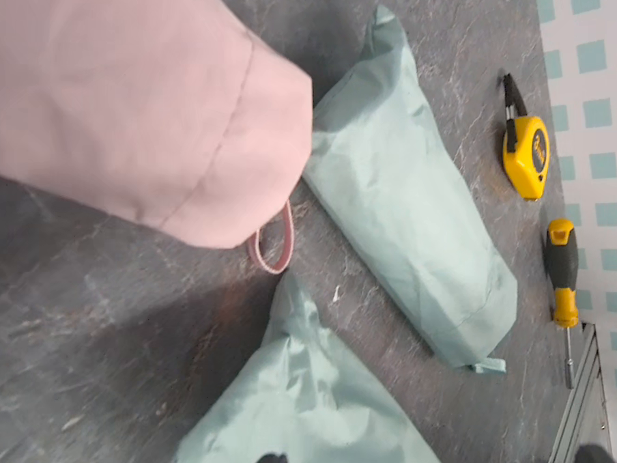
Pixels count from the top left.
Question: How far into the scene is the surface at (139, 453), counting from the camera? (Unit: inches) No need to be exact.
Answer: Around 6in.

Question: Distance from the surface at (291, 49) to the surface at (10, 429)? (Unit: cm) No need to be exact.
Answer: Approximately 15cm.

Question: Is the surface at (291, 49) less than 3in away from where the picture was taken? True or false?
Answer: False.

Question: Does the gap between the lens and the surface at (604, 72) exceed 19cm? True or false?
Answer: True.

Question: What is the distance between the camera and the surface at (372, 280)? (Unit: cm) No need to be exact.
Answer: 24cm from the camera.

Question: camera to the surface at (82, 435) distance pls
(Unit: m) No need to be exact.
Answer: The camera is 0.15m from the surface at (82, 435).

